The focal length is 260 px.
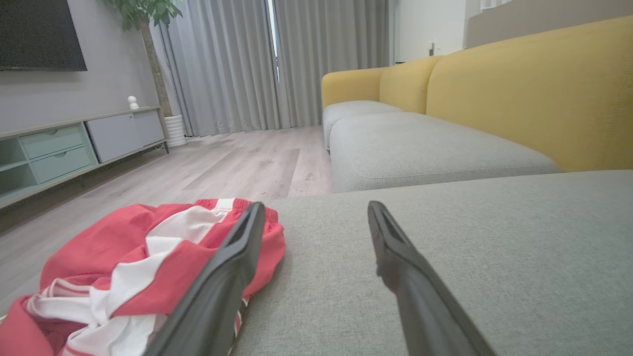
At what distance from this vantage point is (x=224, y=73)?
3566 millimetres

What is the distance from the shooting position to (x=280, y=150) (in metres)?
2.461

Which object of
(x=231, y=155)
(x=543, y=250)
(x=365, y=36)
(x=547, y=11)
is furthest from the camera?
(x=365, y=36)

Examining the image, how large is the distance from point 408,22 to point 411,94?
1372mm

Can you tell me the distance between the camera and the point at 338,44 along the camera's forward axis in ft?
11.377

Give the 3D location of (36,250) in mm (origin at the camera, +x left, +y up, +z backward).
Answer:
(1283, -331, -1099)

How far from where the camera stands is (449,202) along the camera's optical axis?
38.8 centimetres

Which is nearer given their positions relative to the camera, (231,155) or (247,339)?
(247,339)

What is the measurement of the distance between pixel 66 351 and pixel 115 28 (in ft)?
11.393

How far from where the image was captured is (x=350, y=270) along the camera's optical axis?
265mm

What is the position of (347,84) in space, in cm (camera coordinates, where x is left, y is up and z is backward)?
(-33.4, 99.9, -279.3)

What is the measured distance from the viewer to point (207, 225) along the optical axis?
0.780 feet

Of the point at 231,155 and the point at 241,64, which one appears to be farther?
the point at 241,64

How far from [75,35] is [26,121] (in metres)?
0.843

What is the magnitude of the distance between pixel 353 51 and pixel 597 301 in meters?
3.757

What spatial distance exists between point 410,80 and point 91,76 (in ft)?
8.967

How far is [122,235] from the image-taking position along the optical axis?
0.843ft

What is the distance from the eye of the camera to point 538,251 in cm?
26.1

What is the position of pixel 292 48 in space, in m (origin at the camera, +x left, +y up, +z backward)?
(0.312, 1.714, -3.479)

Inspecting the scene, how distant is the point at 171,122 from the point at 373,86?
7.551 feet

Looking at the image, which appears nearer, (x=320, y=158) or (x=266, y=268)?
(x=266, y=268)

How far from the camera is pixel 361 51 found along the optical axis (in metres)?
3.496

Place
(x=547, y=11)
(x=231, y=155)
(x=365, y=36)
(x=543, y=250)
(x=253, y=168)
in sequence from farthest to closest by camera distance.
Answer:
(x=365, y=36)
(x=231, y=155)
(x=253, y=168)
(x=547, y=11)
(x=543, y=250)
